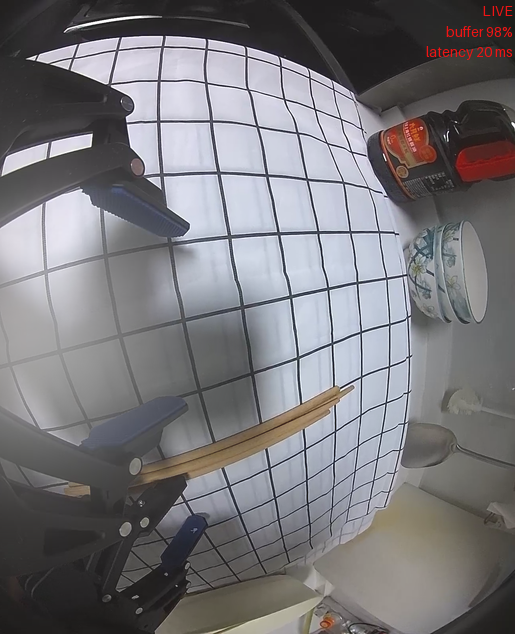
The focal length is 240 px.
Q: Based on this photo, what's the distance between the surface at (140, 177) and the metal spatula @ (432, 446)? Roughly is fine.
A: 42 centimeters
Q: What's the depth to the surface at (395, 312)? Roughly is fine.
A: 22 centimeters
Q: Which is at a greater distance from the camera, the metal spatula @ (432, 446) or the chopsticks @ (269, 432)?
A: the metal spatula
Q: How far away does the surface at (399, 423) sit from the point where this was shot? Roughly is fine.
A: 25 centimeters
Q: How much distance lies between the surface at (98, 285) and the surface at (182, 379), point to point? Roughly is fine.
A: 8 centimeters
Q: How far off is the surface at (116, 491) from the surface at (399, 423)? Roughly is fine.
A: 32 centimeters
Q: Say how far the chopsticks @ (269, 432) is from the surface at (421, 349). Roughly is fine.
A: 28 centimeters
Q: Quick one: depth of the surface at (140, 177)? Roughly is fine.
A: 7 centimeters
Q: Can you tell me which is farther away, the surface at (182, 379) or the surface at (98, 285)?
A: the surface at (182, 379)
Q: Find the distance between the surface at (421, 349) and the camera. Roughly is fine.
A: 30 centimeters
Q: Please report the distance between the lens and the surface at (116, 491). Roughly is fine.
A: 6 centimeters
